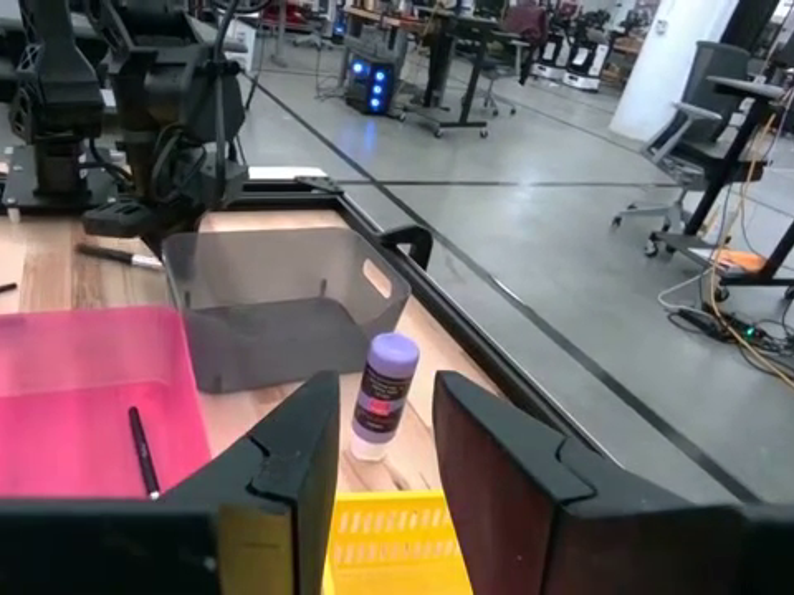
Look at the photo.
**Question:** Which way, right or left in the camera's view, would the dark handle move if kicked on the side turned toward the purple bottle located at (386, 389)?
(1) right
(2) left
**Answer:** 2

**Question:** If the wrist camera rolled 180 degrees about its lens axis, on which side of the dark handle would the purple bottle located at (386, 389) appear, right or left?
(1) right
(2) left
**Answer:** 2

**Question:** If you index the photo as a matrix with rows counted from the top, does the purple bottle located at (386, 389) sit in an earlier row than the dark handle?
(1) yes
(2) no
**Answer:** 2

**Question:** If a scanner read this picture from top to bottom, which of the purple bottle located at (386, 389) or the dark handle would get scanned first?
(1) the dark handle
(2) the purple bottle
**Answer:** 1

